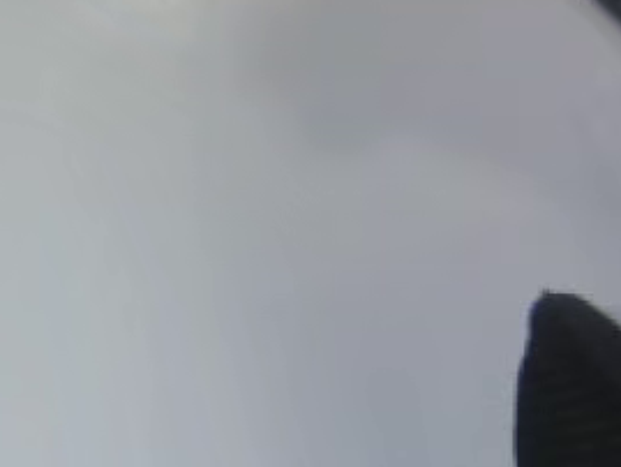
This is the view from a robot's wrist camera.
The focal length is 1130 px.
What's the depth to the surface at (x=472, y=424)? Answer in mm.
329 mm or so.
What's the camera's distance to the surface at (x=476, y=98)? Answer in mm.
It's about 344 mm away.
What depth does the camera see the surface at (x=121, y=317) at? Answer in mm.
Approximately 323 mm.
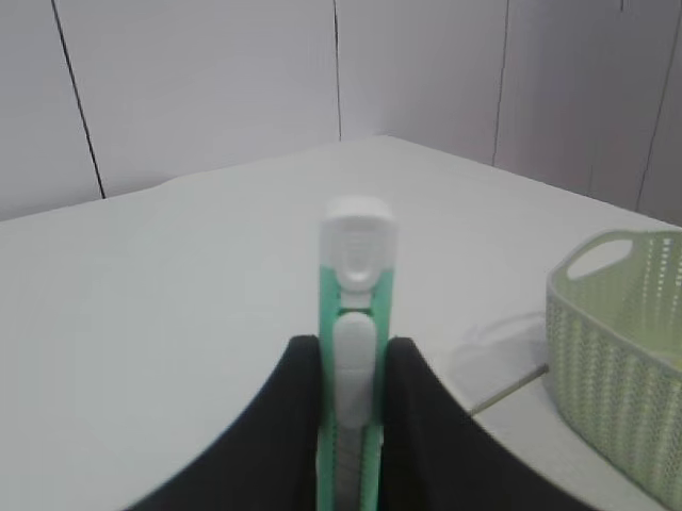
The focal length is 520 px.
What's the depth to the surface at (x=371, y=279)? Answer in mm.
102 mm or so.
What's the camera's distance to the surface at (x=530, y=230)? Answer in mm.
It's about 576 mm away.
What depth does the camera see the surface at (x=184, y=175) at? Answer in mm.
Approximately 792 mm.
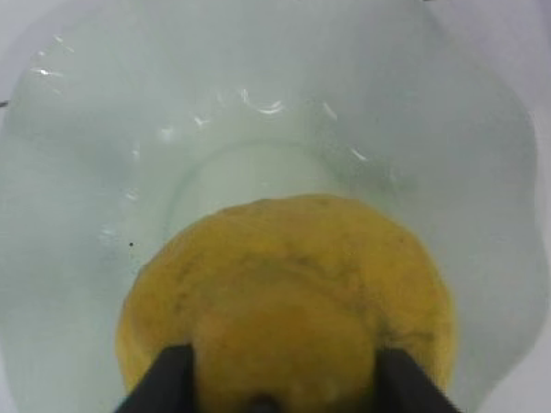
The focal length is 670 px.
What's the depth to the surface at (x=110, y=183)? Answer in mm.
293 mm or so.
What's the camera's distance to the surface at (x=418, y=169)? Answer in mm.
It's about 297 mm away.
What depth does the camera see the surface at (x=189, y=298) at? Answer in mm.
Approximately 124 mm.
